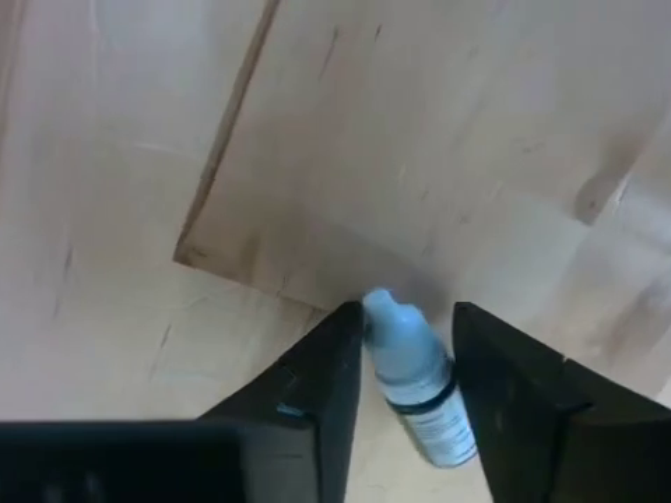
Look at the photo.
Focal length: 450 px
(1) the depth at the point at column 238, row 305?
A) 101 millimeters B) 43 millimeters C) 66 millimeters D) 154 millimeters
Solution: A)
(2) distance the point at column 238, row 305 and the white-capped food coloring bottle at column 417, row 376
A) 17 millimeters B) 27 millimeters C) 42 millimeters D) 11 millimeters
Solution: C)
(3) Would the point at column 129, row 99 be farther from the viewpoint than the point at column 566, row 252?
A) No B) Yes
Solution: A)
(4) Guess how far the point at column 161, row 196 is from the lens.
A) 43 millimeters B) 89 millimeters C) 391 millimeters D) 187 millimeters
Solution: B)
(5) distance the point at column 129, row 99 and the point at column 161, row 196
A) 32 millimeters B) 18 millimeters
Solution: B)
(6) For this image, determine the depth of the white-capped food coloring bottle at column 417, row 376.
A) 98 millimeters B) 143 millimeters
Solution: A)
